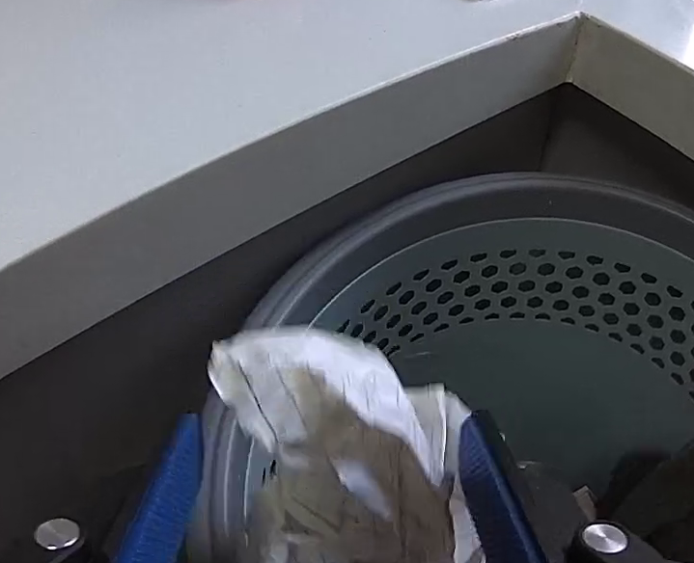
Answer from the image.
(1) So is the spot at <91, 272> further from the camera than 100 mm, would you say? Answer in JSON.
Solution: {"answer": true}
(2) So is the spot at <493, 484> further from the camera than 40 mm, would you say? Answer in JSON.
Solution: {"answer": true}
(3) So is the spot at <57, 281> further from the camera than 62 mm, would you say? Answer in JSON.
Solution: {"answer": true}
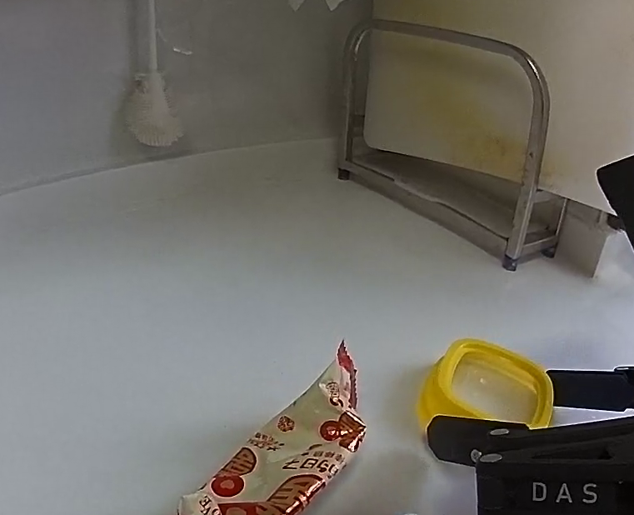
(4) So is the spot at <521, 181> further from the camera than 220 mm, would you say? Answer in JSON.
Solution: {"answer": true}
(5) So is the spot at <172, 391> further from the camera than 100 mm, would you say? Answer in JSON.
Solution: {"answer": true}
(6) So is the spot at <524, 273> further from the camera than 300 mm, would you say? Answer in JSON.
Solution: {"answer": true}
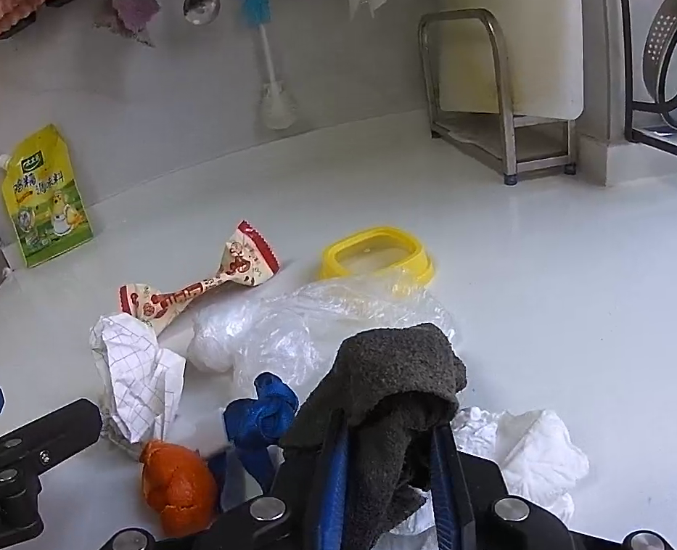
(7) So is the spot at <14, 205> further from the camera than 230 mm, would you say? Answer in JSON.
Solution: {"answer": true}
(8) So is the spot at <620, 187> further from the camera than 700 mm, would you say? Answer in JSON.
Solution: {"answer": false}
(9) So is the spot at <443, 3> further from the camera than 1000 mm, would you say? Answer in JSON.
Solution: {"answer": false}
